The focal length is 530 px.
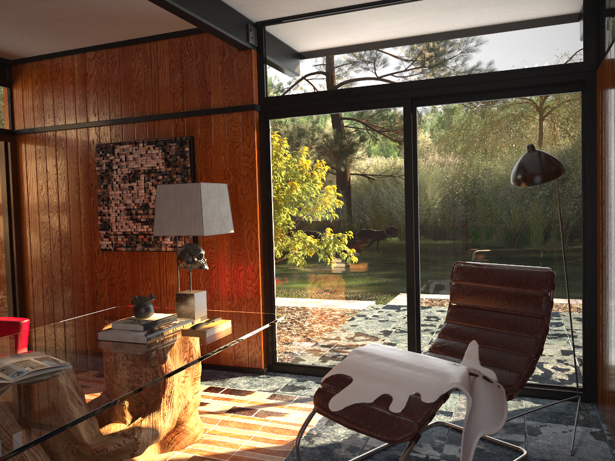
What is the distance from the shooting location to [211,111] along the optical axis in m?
3.95

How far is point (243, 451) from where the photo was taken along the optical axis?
268 cm

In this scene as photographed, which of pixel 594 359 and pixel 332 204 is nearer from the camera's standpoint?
pixel 594 359

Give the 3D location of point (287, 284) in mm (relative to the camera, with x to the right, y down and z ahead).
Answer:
(-143, 394, 3906)

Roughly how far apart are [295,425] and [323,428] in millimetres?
160

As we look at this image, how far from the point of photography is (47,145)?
4.58 metres

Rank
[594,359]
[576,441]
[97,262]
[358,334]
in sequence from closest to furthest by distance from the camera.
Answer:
[576,441] → [594,359] → [358,334] → [97,262]

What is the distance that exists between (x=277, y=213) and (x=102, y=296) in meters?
1.73

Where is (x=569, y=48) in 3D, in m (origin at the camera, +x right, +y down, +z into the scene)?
(1.55, -1.08, 3.15)

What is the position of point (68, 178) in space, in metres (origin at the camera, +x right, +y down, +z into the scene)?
(-2.03, -0.44, 4.51)

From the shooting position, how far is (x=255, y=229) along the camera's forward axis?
3888 mm

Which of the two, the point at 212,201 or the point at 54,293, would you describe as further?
the point at 54,293

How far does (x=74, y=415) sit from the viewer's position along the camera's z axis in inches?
61.5

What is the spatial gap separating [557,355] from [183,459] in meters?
2.29

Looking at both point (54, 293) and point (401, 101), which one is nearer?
point (401, 101)

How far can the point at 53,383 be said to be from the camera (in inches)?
73.1

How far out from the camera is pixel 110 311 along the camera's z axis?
318 centimetres

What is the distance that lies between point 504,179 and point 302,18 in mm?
1780

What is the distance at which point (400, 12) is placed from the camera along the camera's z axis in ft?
11.5

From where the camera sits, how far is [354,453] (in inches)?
104

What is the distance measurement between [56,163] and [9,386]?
314cm

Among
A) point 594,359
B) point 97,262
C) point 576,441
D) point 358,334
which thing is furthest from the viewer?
point 97,262

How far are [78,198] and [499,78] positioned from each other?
11.2 ft
